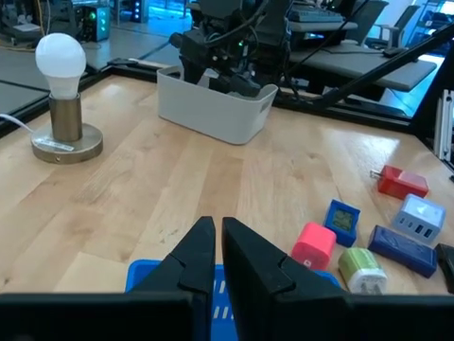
1. For the red adapter located at [313, 247], give the up-or-down offset from the gripper's boresight in the wrist image.
Around 4.4 inches down, I think.
2. Say how far the tool tip is from the small blue clock.
approx 12.5 inches
3. I want to know the distance between the gripper fingertips and the dark blue block located at [391, 244].
roughly 12.3 inches
4. Distance from the jaw tips to the red adapter located at [313, 247] along the approach axis?
Approx. 6.1 inches.
5. Sideways adjustment for the red adapter located at [313, 247]?
Best guess: 4.3 inches right.
